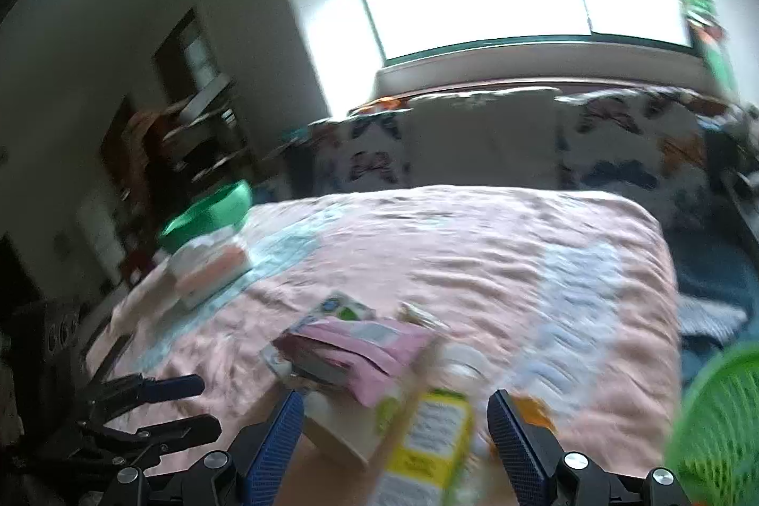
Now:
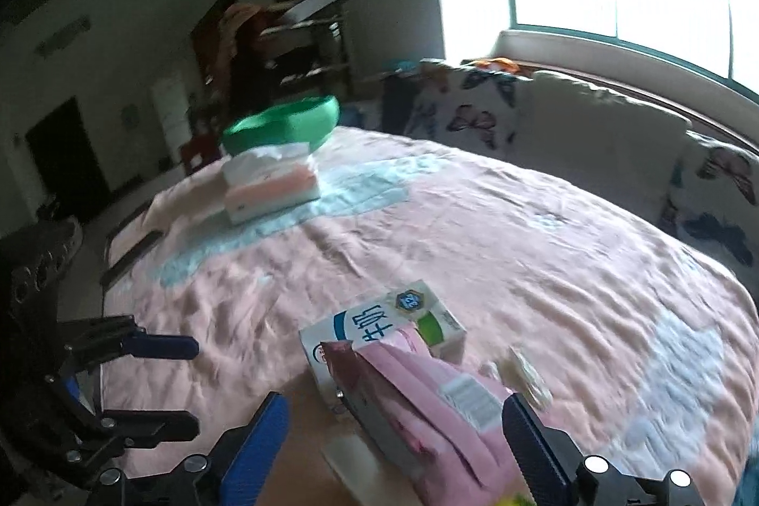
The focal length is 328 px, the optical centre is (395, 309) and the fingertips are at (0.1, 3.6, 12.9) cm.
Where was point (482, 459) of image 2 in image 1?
[384, 360]
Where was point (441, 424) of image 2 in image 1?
[352, 348]
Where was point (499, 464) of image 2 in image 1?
[397, 360]
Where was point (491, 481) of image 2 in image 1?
[395, 370]
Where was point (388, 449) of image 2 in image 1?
[326, 377]
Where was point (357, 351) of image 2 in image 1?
[295, 334]
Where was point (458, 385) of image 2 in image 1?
[362, 327]
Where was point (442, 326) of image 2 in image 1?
[356, 312]
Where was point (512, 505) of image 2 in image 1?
[429, 394]
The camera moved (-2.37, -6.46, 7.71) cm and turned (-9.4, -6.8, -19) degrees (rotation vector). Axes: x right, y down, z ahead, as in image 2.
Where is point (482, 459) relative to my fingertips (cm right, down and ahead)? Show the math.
Same point in image 1: (384, 360)
Lens distortion: too large to triangulate
Depth by eye ~ 12.2 cm
Right of the camera ~ 3.6 cm
Down from the camera ~ 6.2 cm
Offset = (right, down, depth) - fingertips = (3.6, 6.2, 12.2) - (0.1, 3.6, 12.9) = (3.5, 2.6, -0.7) cm
Is that point where the fingertips would close? no
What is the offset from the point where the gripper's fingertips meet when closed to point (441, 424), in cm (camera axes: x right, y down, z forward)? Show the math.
Same point in image 1: (352, 348)
Lens distortion: small
Corrected for the turn = (352, 348) rotated by (9.4, 6.8, 19) degrees = (389, 285)
Parallax in y = 285 - 424 = -139 px
Pixels from centre = 285 - 309 = -24 px
Depth = (focal length * move down - pixels from centre * move ahead) / parallax = (328 * (-6.46) - (-24) * 7.71) / (-139) = (-2118.88 - (-185.04)) / (-139) = -1933.84 / (-139) = 13.9 cm
Right of the camera ~ 2.1 cm
Down from the camera ~ 5.1 cm
Offset = (right, down, depth) - fingertips = (2.1, 5.1, 13.9) - (0.1, 3.6, 12.9) = (2.0, 1.5, 1.0) cm
Is that point where the fingertips would close? maybe
